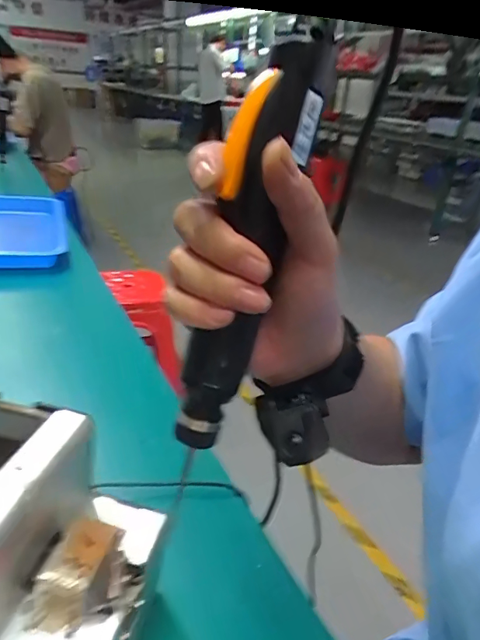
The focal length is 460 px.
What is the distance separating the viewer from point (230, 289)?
0.207 meters

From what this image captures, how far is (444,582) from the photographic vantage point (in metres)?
0.233

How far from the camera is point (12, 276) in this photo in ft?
2.683

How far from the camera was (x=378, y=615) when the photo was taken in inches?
28.23

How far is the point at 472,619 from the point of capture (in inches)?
8.12

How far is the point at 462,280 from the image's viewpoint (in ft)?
0.948

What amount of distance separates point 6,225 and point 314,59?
3.588ft

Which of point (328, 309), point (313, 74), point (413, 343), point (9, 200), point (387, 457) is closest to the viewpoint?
point (313, 74)

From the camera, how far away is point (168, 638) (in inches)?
13.84

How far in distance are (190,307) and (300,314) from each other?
5.4 cm

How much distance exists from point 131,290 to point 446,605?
1.407 m

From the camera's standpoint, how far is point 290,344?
241 millimetres

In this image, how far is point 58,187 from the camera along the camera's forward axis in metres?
2.516

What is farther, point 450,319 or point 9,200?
point 9,200

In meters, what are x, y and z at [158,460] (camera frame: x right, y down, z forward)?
(-0.185, 0.319, 1.056)

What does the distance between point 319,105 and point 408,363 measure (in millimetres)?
209

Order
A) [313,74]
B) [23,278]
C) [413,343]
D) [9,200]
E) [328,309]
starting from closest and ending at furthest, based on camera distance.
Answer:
[313,74] < [328,309] < [413,343] < [23,278] < [9,200]

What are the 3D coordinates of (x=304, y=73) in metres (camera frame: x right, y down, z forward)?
(0.028, -0.106, 0.200)

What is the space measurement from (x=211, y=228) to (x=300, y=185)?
0.043 m

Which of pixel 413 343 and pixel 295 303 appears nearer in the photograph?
pixel 295 303

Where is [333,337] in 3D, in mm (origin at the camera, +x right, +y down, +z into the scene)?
(51, 9, 251)

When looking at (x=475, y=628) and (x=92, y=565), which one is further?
(x=92, y=565)

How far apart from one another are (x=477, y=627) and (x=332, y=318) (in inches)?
5.94
